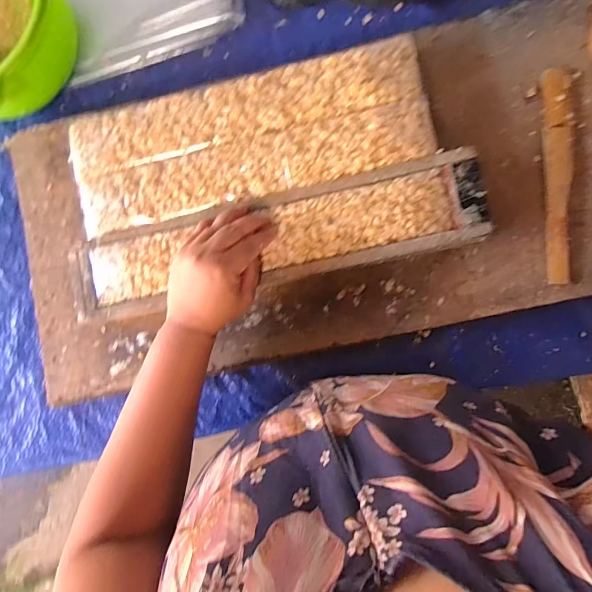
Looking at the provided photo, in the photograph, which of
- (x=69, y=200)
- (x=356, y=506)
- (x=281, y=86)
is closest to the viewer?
(x=356, y=506)

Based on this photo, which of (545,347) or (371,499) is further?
(545,347)

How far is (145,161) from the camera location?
414mm

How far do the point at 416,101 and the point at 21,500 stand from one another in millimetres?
1786

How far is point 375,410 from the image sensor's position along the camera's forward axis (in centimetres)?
28.1

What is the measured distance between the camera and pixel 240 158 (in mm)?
403

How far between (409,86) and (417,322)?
23.8cm

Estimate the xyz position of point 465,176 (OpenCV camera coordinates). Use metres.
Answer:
(0.163, -0.115, 0.375)

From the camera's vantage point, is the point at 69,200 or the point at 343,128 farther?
the point at 69,200

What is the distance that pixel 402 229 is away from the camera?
14.95 inches

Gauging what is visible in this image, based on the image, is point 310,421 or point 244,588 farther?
point 310,421

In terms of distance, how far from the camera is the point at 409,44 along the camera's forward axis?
396mm

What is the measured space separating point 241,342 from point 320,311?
0.093m

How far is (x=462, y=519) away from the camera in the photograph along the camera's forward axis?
0.698 ft

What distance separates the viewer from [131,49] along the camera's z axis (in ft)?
1.547

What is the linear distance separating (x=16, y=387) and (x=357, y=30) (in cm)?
58.6

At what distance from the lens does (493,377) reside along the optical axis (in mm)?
415

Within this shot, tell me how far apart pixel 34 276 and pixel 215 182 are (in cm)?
24.6

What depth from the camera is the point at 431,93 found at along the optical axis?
42.2 centimetres

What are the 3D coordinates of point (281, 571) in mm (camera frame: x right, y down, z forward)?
(-8, 156, 221)

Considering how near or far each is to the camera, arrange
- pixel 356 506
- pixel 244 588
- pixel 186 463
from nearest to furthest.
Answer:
pixel 244 588 → pixel 356 506 → pixel 186 463

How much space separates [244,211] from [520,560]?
338mm

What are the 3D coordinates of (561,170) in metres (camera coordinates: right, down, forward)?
(0.265, -0.125, 0.390)
